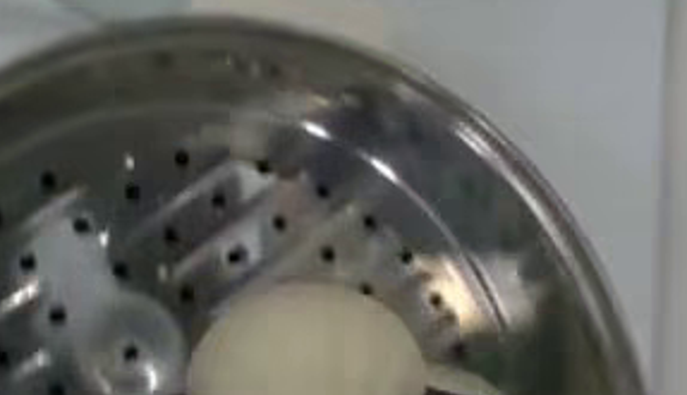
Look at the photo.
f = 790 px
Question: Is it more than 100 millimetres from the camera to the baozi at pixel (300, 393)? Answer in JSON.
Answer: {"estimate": true}

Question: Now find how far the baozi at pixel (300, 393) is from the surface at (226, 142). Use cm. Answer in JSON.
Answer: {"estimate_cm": 14.4}

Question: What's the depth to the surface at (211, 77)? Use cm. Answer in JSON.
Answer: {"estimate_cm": 29.3}

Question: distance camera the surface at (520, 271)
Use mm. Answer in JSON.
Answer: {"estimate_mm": 319}

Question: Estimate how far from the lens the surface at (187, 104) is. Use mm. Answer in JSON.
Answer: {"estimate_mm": 312}

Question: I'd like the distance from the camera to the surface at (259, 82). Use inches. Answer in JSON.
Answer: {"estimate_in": 11.8}

